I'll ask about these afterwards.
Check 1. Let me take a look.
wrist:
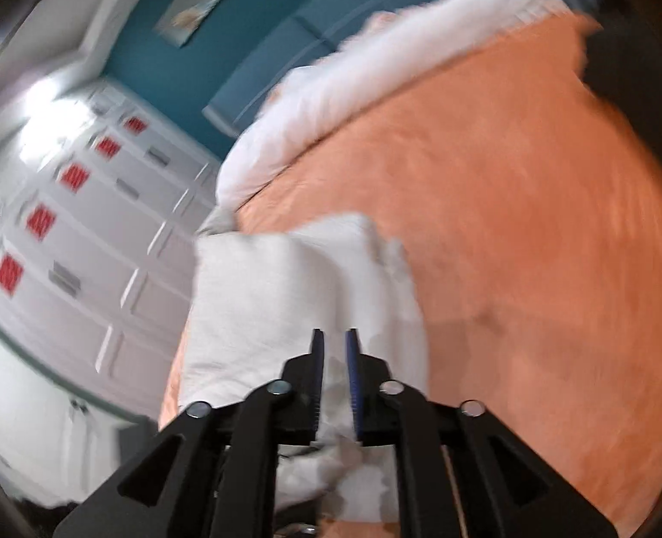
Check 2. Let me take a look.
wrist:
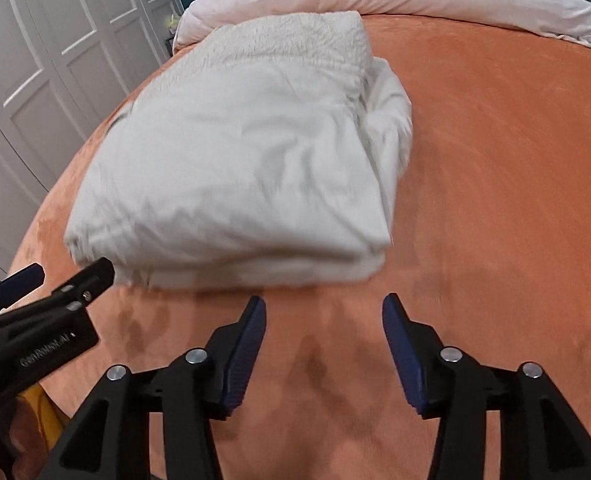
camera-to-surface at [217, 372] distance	7 cm
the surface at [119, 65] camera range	118 cm
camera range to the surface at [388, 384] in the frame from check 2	16 cm
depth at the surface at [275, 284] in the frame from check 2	22 cm
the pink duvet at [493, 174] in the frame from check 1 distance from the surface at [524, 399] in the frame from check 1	27 cm
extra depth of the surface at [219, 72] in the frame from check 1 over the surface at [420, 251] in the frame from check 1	108 cm
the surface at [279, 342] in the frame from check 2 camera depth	20 cm
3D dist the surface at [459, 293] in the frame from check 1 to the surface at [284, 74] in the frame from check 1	174 cm
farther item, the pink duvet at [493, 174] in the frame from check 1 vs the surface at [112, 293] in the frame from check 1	the surface at [112, 293] in the frame from check 1
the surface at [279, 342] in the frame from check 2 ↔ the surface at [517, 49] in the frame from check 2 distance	75 cm
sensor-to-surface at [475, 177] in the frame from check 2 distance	23 cm
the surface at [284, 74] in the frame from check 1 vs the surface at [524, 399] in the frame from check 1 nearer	the surface at [524, 399] in the frame from check 1
